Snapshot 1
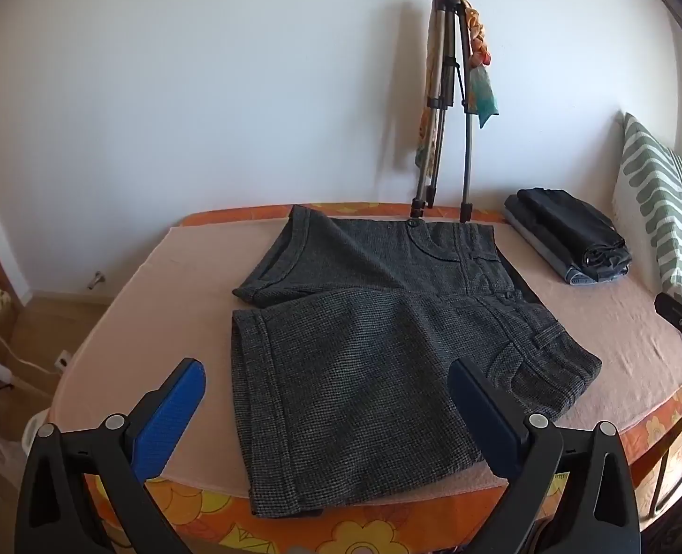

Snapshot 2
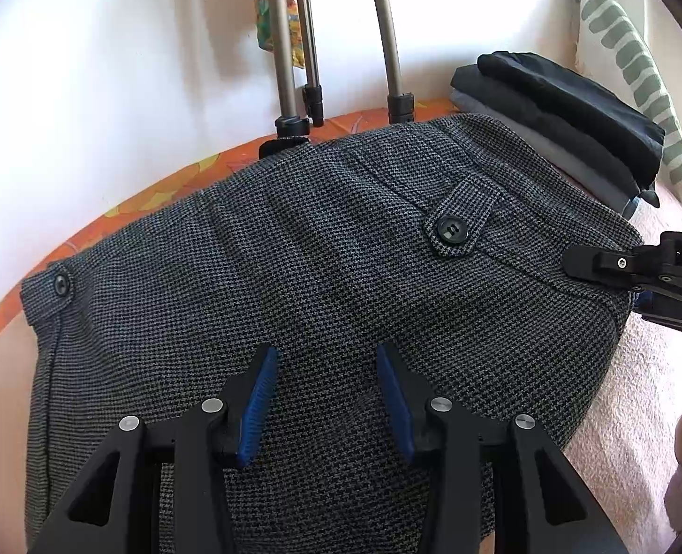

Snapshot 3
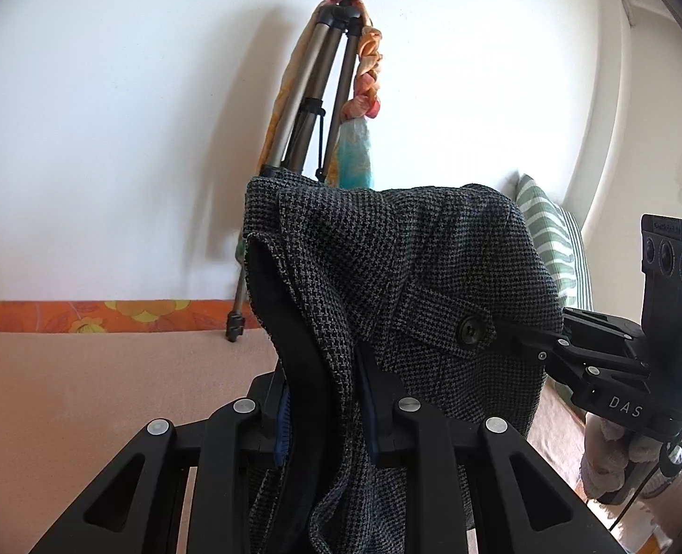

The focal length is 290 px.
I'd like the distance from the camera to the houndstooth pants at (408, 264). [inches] approx. 4.6 inches
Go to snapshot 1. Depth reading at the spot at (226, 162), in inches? approx. 23.8 inches
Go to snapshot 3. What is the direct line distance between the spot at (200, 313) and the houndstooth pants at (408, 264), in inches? approx. 16.5 inches
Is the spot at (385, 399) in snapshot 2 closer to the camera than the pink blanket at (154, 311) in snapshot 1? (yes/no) yes
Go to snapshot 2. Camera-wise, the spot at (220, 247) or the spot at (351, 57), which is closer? the spot at (220, 247)
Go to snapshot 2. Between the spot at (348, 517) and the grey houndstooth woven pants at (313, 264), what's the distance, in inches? approx. 4.2 inches
